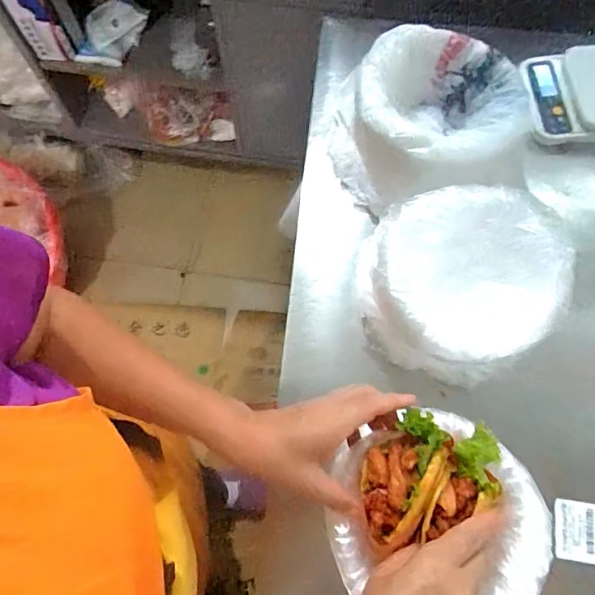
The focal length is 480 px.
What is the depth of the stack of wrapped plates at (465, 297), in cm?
49.9
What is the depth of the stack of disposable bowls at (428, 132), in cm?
58.2
